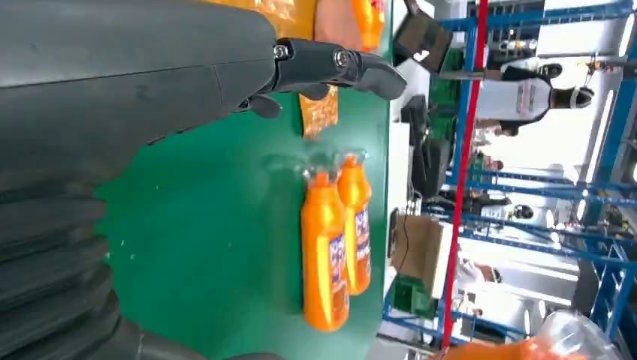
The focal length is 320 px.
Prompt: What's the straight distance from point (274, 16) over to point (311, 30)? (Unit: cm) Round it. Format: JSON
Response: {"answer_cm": 9}

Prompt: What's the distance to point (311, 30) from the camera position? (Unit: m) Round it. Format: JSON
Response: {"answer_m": 0.48}

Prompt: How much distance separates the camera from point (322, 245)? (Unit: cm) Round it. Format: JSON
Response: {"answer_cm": 52}

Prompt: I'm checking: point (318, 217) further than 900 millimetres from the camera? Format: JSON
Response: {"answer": false}

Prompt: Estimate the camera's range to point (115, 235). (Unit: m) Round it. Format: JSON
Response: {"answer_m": 0.27}

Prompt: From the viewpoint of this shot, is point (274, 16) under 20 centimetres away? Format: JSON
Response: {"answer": false}

